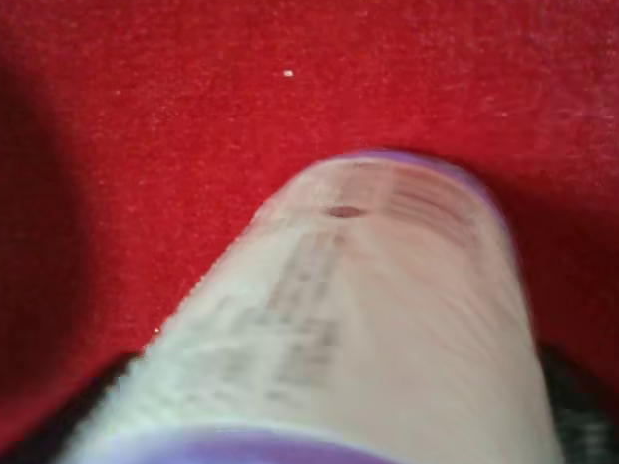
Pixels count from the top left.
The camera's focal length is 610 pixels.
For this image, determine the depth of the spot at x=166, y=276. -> 178 mm from the camera.
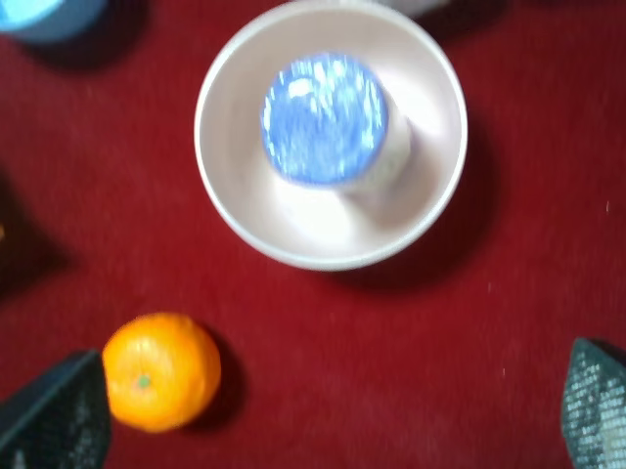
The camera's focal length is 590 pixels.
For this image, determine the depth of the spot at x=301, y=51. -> 355 mm from the camera.
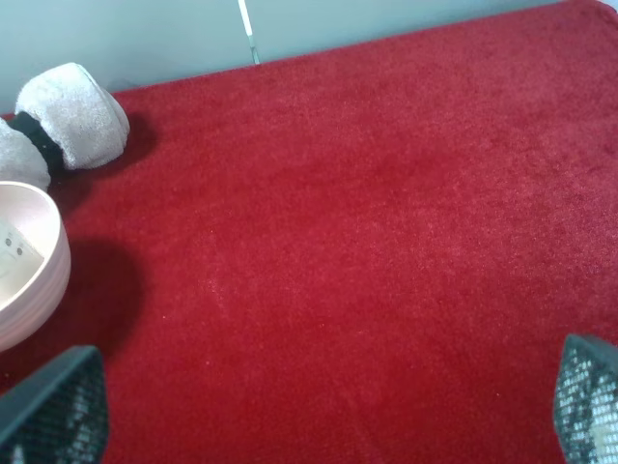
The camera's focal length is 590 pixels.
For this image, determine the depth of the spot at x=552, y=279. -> 434 mm from the camera.
